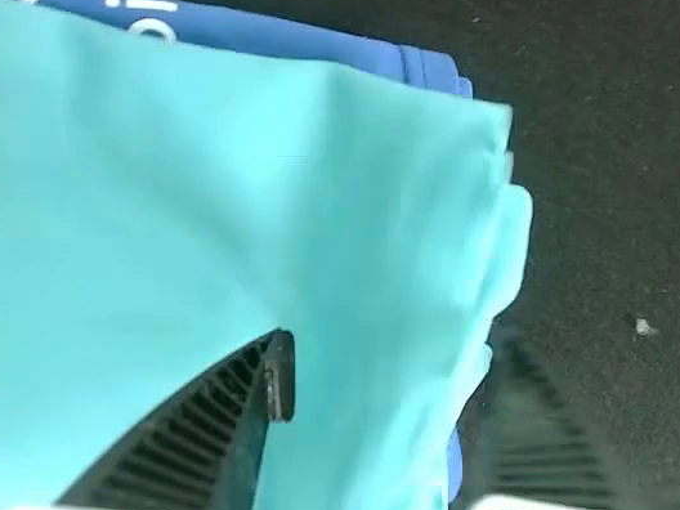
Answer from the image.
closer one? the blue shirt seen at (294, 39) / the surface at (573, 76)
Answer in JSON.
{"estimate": "blue shirt seen at (294, 39)"}
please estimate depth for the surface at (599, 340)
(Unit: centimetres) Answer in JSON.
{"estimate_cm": 24.0}
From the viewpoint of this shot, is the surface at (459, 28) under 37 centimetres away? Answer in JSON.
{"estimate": true}
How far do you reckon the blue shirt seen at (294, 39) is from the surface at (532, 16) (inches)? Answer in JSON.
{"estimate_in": 4.3}
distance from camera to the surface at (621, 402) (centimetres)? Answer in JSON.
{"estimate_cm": 24.2}
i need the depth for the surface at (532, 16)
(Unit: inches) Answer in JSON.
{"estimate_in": 9.3}
